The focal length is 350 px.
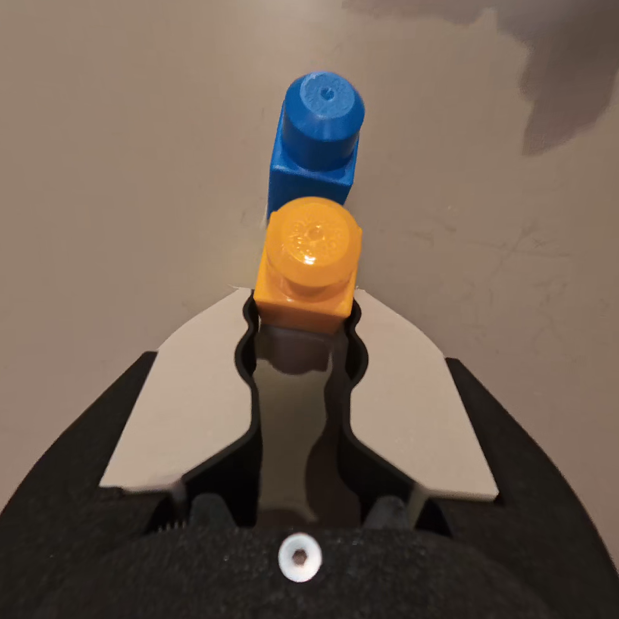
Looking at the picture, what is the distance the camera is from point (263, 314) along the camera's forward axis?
121mm

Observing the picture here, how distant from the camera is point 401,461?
0.217ft

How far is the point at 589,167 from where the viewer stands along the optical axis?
0.649 feet

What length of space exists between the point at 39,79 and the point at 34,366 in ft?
0.443

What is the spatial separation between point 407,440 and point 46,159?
186 millimetres

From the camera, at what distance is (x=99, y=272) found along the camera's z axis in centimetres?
14.6

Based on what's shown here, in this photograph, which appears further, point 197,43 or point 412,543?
point 197,43

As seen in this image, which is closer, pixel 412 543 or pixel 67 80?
pixel 412 543

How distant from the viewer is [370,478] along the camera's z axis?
70 millimetres

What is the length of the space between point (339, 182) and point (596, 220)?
0.154 meters

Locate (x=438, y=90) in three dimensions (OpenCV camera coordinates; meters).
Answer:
(0.070, -0.120, 0.197)

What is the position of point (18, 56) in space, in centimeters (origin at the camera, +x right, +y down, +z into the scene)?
(-13.8, -11.9, 16.6)

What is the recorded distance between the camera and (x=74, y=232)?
149 millimetres

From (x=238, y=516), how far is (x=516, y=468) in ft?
0.338

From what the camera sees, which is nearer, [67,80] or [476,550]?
[476,550]

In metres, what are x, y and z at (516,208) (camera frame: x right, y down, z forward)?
(0.107, -0.052, 0.184)

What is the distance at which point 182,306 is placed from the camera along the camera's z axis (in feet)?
0.482

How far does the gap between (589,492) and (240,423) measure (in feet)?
0.548

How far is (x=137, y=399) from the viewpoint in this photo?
0.077 meters

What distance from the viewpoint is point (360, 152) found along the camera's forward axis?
0.180 m

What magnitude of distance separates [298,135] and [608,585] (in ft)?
0.412
